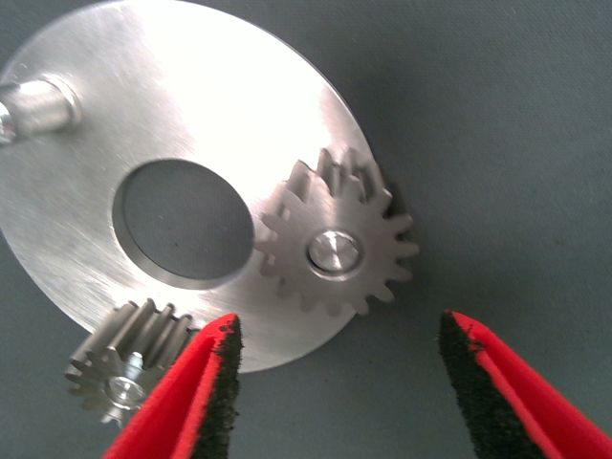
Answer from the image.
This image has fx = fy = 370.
the spot at 327,351 depth estimate: 15 centimetres
camera range gap the spot at 242,215 over the spot at 325,236: 3 centimetres
the spot at 93,142 distance from lens: 11 centimetres
distance camera to the spot at 115,406: 13 centimetres
the spot at 318,427 z-depth: 18 centimetres
